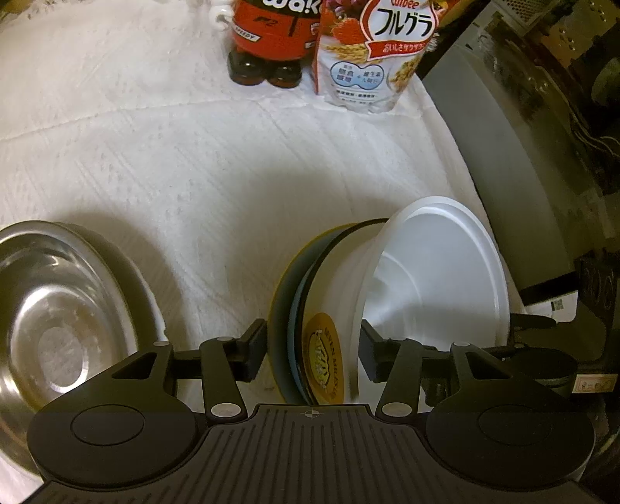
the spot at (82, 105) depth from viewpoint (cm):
20.5
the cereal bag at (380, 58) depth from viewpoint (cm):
25.2
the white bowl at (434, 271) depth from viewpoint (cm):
18.2
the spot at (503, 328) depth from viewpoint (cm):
15.8
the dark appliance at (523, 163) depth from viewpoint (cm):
25.3
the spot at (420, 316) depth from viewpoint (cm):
18.9
